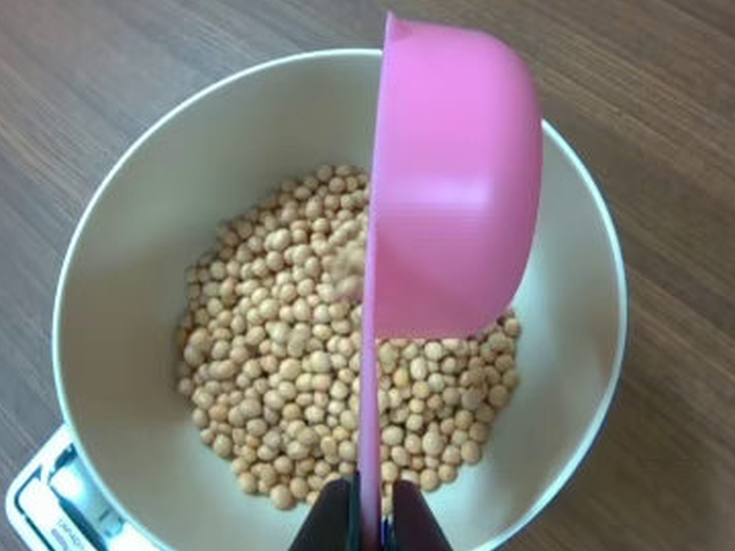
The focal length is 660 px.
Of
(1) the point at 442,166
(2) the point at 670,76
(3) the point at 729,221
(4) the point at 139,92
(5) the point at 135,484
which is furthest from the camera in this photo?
(4) the point at 139,92

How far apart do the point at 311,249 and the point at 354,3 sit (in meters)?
0.188

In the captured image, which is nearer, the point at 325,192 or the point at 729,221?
the point at 325,192

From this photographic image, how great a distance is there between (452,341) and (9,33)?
0.332m

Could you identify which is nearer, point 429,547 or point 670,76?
point 429,547

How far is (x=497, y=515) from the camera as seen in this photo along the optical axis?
178mm

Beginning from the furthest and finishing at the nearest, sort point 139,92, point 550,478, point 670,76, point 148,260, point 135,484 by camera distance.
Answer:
point 139,92
point 670,76
point 148,260
point 135,484
point 550,478

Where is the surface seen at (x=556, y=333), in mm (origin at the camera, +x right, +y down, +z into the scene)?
(63, 19, 220)

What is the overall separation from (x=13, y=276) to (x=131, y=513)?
19.8 cm

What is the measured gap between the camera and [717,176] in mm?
299

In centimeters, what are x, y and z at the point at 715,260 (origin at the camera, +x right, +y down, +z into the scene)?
(15.1, -0.7, 28.5)

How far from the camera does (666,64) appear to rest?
1.065ft

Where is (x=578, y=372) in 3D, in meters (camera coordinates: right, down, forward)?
(0.062, 0.029, 0.195)

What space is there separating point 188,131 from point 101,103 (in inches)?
6.40

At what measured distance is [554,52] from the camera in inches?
13.21

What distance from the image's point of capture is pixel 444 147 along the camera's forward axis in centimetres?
10.4

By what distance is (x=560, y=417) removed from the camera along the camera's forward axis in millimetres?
193

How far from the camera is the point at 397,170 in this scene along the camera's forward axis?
104 millimetres

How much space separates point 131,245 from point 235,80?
6.7 centimetres

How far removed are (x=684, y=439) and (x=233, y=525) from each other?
0.177 meters

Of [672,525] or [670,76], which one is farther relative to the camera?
[670,76]

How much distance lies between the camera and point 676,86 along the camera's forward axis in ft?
1.047

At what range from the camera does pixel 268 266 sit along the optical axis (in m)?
0.242
